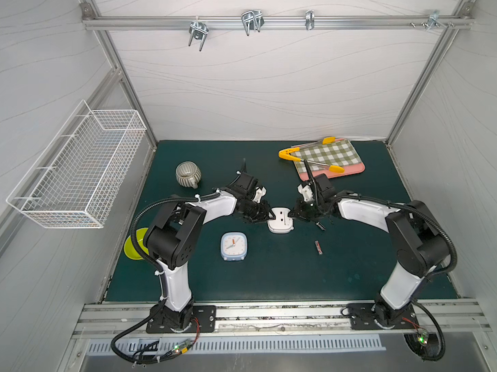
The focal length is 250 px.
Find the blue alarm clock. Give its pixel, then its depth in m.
(234, 245), 0.866 m
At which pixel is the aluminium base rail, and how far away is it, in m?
(93, 321), 0.758 m
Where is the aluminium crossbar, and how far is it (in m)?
(256, 21), 0.751 m
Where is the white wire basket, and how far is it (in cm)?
(77, 178), 69.6 cm
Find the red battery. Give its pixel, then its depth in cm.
(317, 244), 89.2 cm
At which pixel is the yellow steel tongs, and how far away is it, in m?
(284, 153), 1.153 m
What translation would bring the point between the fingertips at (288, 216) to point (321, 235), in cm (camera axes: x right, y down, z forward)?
12.5, 7.4, 0.8
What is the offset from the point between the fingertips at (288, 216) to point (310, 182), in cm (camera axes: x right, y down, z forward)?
5.5, -13.8, -14.5
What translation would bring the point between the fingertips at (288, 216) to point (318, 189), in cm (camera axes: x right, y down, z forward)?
7.8, -11.7, -16.2
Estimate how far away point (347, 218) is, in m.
0.674
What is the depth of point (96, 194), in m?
0.579
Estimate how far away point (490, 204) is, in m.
0.734
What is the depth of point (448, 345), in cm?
70.8
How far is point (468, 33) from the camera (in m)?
0.815
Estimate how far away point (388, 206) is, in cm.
56.5
